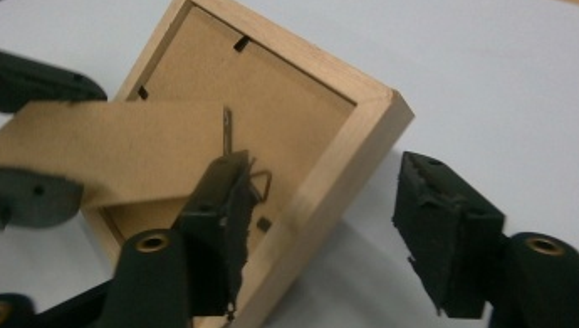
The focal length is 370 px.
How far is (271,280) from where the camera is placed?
11.9 cm

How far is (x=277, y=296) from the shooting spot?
0.426 feet

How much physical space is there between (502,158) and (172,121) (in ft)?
0.53

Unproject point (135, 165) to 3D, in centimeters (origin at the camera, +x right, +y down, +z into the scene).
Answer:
(-5.6, 0.1, 13.2)

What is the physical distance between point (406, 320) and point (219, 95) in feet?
0.39

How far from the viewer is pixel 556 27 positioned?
0.24 metres

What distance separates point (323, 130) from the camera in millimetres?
123

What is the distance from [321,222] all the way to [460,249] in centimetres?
5.5

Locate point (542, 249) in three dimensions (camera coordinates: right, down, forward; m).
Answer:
(0.045, 0.015, 0.064)

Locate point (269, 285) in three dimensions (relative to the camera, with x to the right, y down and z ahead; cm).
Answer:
(-0.7, 4.0, 12.1)

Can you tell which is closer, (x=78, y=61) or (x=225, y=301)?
(x=225, y=301)

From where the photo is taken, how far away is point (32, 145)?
12.8 cm

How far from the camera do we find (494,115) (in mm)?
202

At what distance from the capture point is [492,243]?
2.72 inches

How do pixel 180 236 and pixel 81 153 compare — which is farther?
pixel 81 153

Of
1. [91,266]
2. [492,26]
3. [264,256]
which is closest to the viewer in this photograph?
[264,256]

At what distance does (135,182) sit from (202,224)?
2.93 inches

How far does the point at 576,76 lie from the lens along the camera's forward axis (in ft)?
0.69

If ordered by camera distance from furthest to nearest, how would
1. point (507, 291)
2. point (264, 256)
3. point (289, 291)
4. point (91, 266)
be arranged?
point (91, 266), point (289, 291), point (264, 256), point (507, 291)

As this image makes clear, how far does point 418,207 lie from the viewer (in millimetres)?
82

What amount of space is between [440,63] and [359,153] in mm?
153

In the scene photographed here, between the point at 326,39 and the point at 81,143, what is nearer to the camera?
the point at 81,143

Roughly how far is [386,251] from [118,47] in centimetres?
26.0
